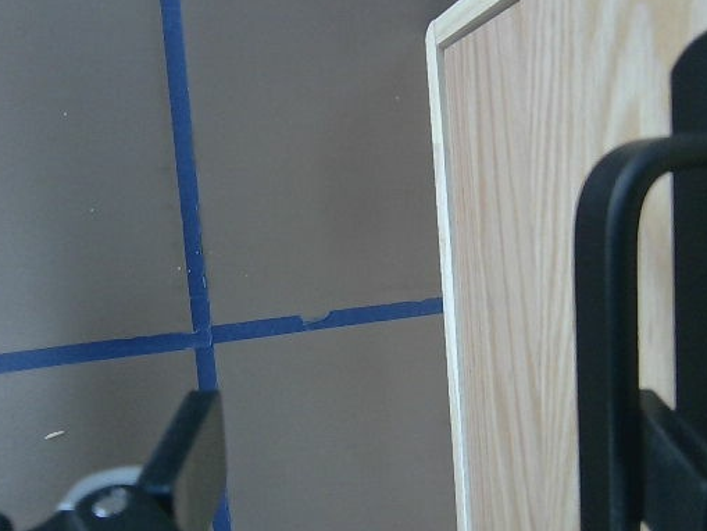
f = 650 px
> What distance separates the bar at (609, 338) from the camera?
Roughly 13.1 centimetres.
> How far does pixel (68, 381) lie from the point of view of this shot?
Roughly 33.8 centimetres.
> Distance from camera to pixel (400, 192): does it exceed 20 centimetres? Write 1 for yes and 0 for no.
1
